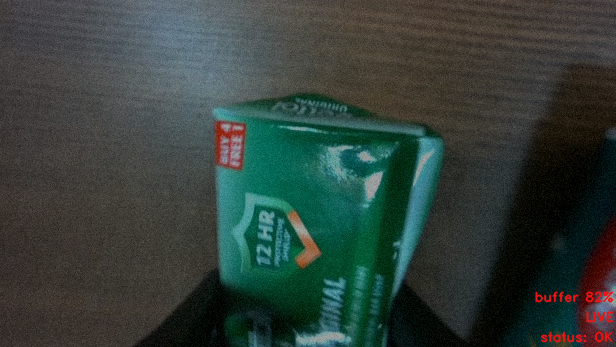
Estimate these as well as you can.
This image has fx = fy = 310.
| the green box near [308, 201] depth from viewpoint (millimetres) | 67 |
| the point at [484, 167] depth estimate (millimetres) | 106 |
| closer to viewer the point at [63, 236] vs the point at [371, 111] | point at [371, 111] |
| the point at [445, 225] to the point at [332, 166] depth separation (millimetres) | 47 |
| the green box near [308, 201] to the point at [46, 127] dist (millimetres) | 111 |
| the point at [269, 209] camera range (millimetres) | 69 |
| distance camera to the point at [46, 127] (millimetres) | 115 |
